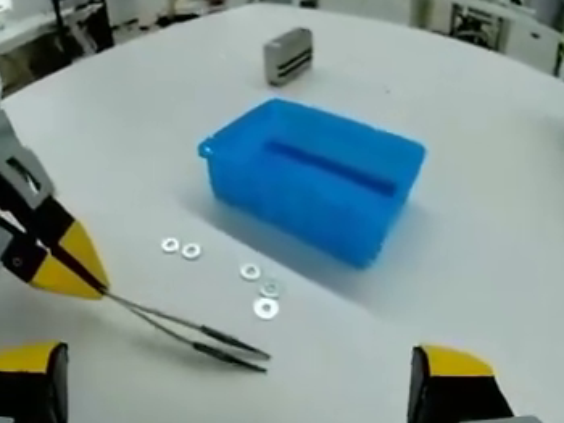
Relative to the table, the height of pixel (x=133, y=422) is 0 millimeters.
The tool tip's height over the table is 78 millimeters.
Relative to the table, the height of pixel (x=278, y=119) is 34 millimeters.
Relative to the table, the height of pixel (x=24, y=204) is 96 millimeters.
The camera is 205 millimeters above the table.
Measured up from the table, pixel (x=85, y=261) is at 55 millimeters.
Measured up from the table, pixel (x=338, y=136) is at 35 millimeters.
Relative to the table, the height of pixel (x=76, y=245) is 64 millimeters.
